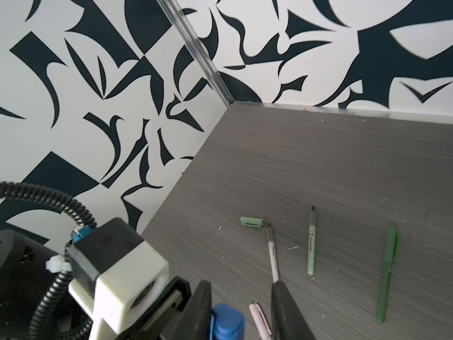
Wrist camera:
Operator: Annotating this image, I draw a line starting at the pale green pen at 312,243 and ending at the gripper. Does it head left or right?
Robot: Left.
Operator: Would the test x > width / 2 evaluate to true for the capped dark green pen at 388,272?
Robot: Yes.
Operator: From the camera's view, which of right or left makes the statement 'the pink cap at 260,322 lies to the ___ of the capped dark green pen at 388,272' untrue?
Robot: Right.
